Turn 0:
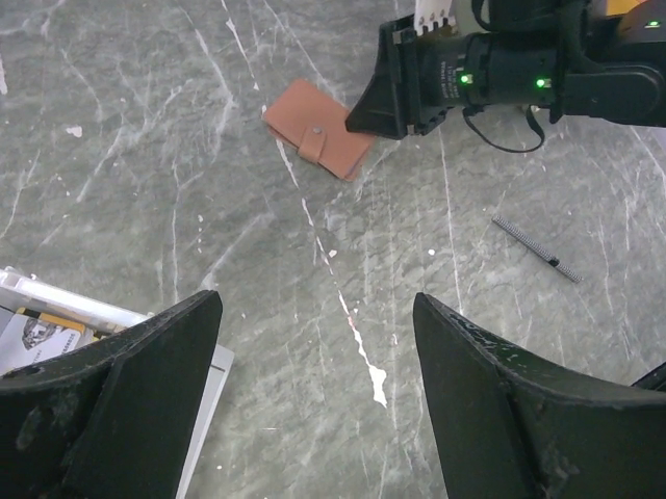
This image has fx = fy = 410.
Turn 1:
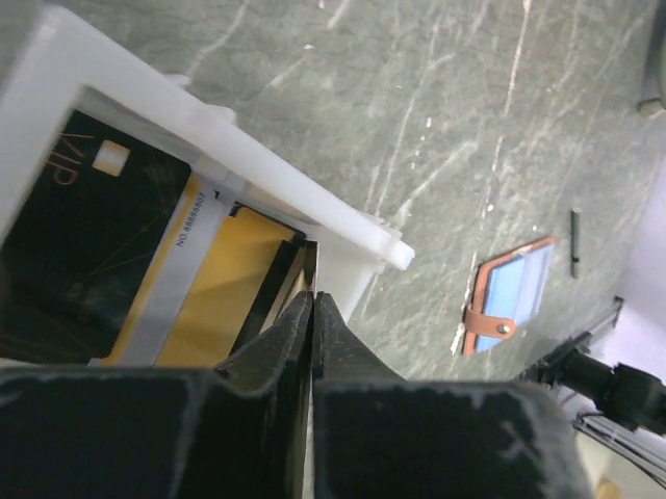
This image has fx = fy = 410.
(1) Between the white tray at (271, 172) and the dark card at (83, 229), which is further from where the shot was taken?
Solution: Out of the dark card at (83, 229) and the white tray at (271, 172), the one further from the camera is the dark card.
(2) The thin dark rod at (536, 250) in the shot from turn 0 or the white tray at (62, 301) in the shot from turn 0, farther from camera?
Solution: Of the pair the thin dark rod at (536, 250) in the shot from turn 0 and the white tray at (62, 301) in the shot from turn 0, the one farther out is the thin dark rod.
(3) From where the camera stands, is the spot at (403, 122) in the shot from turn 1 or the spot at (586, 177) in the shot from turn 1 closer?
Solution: Of the two, the spot at (403, 122) in the shot from turn 1 and the spot at (586, 177) in the shot from turn 1, the one nearest the camera is the spot at (403, 122) in the shot from turn 1.
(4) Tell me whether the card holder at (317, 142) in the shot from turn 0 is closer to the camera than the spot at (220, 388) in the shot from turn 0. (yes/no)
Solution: no
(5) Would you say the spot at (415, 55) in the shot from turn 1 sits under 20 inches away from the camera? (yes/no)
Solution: yes
